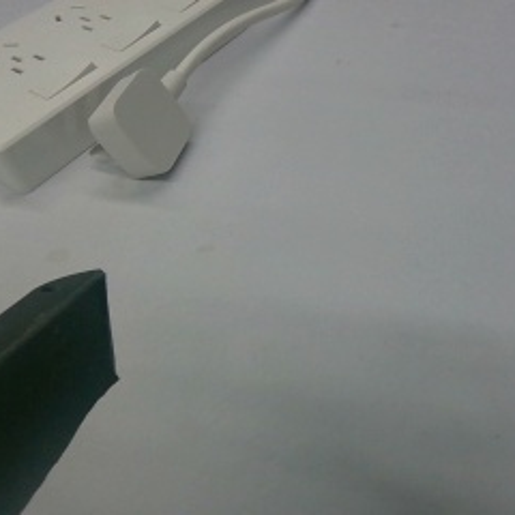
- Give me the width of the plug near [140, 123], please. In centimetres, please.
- Approximately 3.7 centimetres.
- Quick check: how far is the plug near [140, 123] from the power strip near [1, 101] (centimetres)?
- Approximately 7.1 centimetres.
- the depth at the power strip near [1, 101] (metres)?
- Approximately 0.206 metres.
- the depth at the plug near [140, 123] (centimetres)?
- Approximately 19.0 centimetres.
